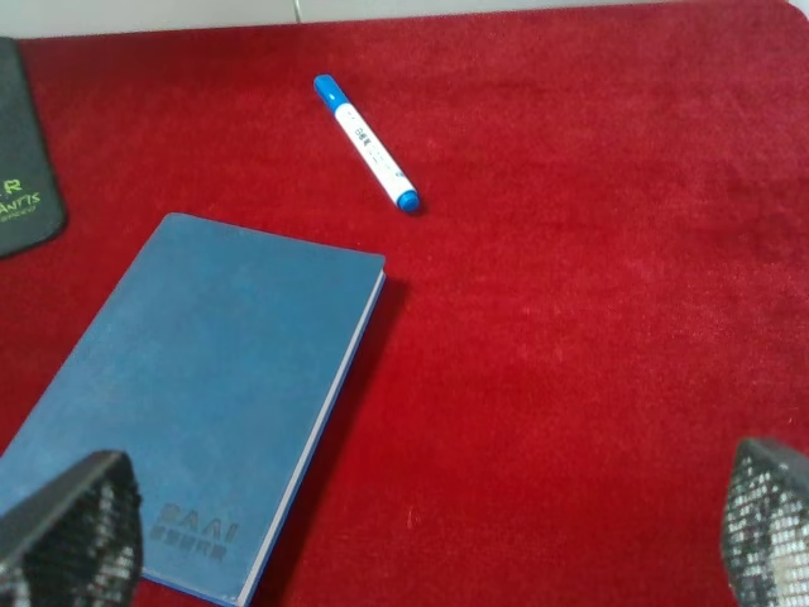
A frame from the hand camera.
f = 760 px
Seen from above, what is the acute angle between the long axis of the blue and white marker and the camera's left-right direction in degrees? 62
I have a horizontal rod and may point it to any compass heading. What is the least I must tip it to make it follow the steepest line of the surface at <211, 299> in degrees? 2
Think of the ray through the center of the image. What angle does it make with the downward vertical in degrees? 36
